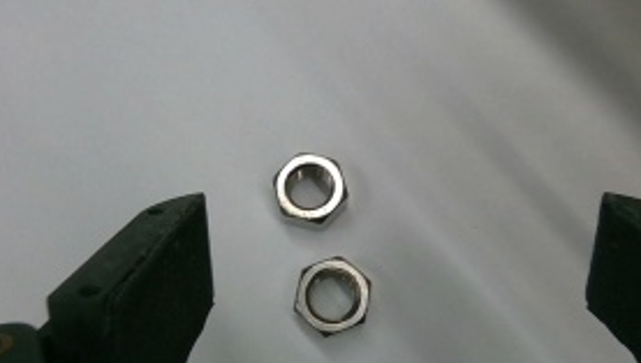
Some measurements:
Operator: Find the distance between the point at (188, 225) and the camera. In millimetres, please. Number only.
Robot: 91
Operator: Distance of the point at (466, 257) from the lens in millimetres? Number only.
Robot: 154
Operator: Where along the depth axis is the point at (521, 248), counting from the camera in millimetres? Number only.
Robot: 154
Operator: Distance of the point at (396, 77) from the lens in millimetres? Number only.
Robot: 174
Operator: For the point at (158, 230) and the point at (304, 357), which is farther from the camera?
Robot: point at (304, 357)
